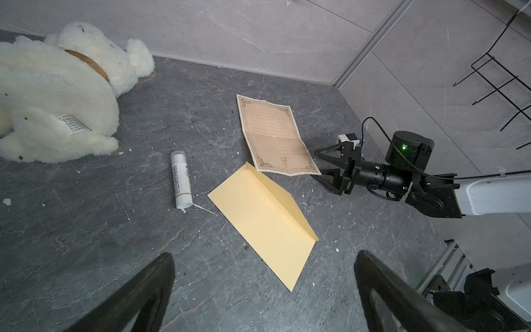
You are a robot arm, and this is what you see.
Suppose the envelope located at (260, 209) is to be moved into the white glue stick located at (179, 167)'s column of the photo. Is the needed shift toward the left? Yes.
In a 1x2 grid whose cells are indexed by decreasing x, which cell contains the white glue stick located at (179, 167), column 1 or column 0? Column 1.
